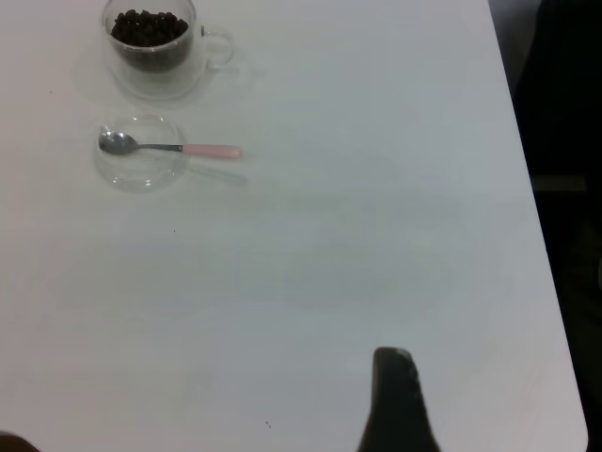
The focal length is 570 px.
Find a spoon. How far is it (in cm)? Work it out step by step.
Location: (118, 143)
Opposite edges: (98, 140), (235, 158)
Apparent size = sqrt((235 - 98)**2 + (158 - 140)**2) = 138 px
True size ~ 13.2 cm
Distance = focal length * true size / apparent size = 570 * 13.2 / 138 = 54.5 cm
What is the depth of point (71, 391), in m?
0.441
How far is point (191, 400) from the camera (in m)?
0.443
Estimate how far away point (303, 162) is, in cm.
55.4
